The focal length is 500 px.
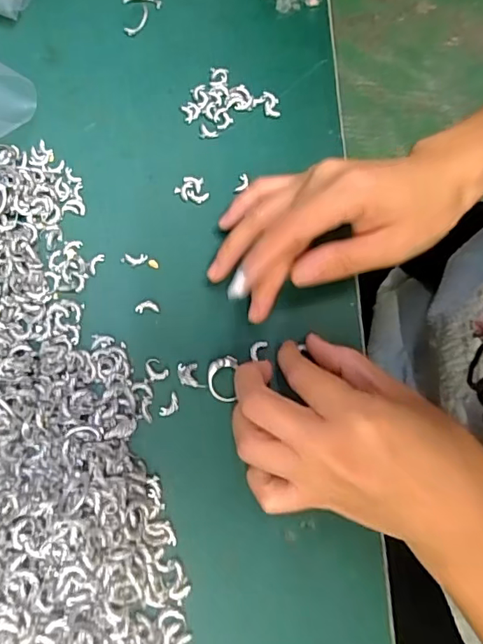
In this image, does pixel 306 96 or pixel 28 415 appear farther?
pixel 306 96

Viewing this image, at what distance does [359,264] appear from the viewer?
0.275 meters

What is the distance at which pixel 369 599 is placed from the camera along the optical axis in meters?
0.294

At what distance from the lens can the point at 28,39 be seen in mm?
330

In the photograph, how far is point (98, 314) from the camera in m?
0.297

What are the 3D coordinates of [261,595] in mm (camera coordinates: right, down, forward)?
(5, 135, 287)

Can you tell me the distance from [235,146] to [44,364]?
0.191 metres

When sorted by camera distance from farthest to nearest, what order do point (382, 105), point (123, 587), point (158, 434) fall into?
1. point (382, 105)
2. point (158, 434)
3. point (123, 587)

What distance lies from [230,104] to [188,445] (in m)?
0.228

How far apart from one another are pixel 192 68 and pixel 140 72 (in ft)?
0.127

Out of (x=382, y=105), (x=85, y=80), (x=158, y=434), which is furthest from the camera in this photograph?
(x=382, y=105)

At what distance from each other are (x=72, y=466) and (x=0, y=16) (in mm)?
326

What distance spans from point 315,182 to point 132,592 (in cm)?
22.8

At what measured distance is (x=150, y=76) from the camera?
34.0 cm

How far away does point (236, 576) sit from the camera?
0.286 m

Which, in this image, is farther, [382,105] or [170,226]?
[382,105]

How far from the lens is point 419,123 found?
1311mm

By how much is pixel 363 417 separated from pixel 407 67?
4.280 feet

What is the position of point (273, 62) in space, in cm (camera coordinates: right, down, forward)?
(2.2, -19.2, 35.4)

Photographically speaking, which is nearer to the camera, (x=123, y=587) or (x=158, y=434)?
(x=123, y=587)

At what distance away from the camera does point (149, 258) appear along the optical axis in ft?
1.016

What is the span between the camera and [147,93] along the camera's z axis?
0.337 metres

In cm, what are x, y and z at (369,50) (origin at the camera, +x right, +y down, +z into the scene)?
(32.6, -71.8, 130.8)
